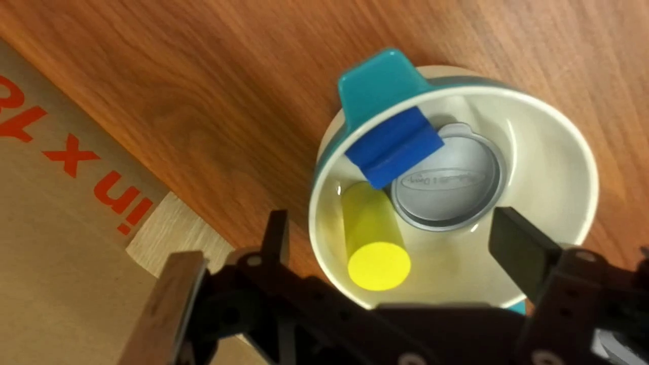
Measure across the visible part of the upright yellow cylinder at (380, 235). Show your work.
Physical size ≈ 2.8 cm
Endpoints: (344, 239), (401, 234)
Apparent size = sqrt((401 - 344)^2 + (239 - 234)^2) = 57 px
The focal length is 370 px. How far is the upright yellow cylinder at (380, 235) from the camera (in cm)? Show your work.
Depth = focal length * physical size / apparent size = 370 * 2.8 / 57 = 18.2 cm
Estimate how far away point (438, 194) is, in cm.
21.8
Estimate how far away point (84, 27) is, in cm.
18.9
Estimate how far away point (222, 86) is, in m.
0.202
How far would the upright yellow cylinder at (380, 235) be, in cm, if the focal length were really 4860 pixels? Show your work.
Depth = focal length * physical size / apparent size = 4860 * 2.8 / 57 = 238.7 cm
